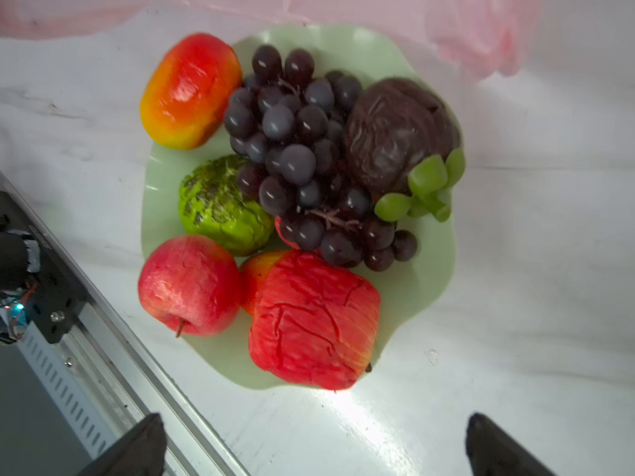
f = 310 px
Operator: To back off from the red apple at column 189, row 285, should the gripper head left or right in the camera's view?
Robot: right
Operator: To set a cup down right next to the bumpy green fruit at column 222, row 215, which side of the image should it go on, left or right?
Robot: left
